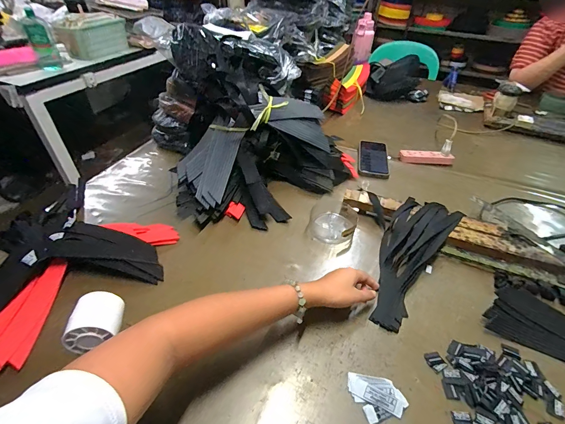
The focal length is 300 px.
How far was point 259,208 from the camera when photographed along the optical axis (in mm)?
665

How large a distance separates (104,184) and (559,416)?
96.4 centimetres

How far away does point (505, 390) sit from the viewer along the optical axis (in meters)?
0.418

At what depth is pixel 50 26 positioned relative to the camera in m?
1.264

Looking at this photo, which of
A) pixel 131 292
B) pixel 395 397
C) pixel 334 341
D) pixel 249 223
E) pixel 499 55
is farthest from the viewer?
pixel 499 55

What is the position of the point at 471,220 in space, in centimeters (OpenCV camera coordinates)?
(38.7, 1.7, 62.1)

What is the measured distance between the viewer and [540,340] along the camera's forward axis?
0.470m

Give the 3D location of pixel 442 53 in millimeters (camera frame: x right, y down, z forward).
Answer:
(1185, -1179, 2244)

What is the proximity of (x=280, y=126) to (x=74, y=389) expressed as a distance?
569 millimetres

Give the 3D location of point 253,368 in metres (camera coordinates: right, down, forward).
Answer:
(-0.042, 0.227, 0.439)

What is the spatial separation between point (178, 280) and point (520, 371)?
0.557 m

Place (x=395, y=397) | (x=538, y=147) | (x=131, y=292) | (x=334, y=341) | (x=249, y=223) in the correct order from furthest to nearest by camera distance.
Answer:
(x=538, y=147) > (x=249, y=223) > (x=131, y=292) > (x=334, y=341) > (x=395, y=397)

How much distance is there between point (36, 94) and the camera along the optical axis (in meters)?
1.237

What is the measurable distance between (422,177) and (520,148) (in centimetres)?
50.4

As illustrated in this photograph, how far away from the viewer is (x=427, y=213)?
62.5 centimetres

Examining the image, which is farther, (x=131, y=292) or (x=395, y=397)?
(x=131, y=292)

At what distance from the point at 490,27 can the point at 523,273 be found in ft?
7.209

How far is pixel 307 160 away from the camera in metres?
0.722

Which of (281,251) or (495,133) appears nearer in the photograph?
(281,251)

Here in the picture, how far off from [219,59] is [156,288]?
1.648 feet

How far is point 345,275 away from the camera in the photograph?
0.485 m

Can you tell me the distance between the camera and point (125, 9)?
1426 mm

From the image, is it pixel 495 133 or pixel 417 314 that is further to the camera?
pixel 495 133
